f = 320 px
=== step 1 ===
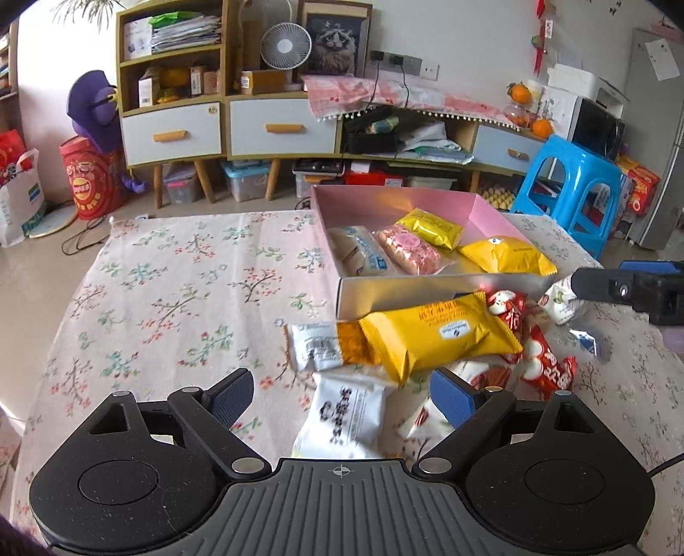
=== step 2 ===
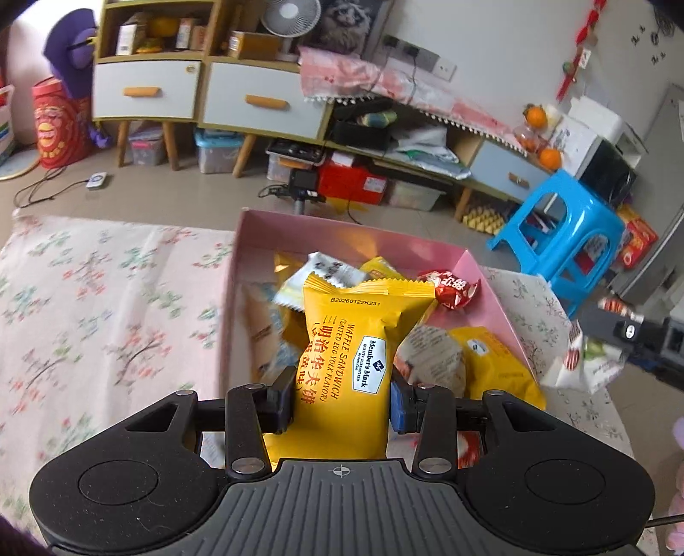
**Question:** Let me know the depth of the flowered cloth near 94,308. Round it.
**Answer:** 21 cm

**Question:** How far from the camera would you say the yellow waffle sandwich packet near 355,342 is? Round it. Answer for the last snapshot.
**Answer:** 13 cm

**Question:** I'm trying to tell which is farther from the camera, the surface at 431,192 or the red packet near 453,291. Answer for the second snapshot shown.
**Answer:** The surface at 431,192

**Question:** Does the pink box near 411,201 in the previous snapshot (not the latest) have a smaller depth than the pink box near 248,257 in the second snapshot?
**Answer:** Nope

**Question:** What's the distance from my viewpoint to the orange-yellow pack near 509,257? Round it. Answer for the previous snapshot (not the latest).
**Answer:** 29 cm

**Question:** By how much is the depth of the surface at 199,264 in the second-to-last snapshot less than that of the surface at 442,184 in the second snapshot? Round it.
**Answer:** 78 cm

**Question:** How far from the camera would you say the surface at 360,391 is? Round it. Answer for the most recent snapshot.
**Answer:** 12 cm

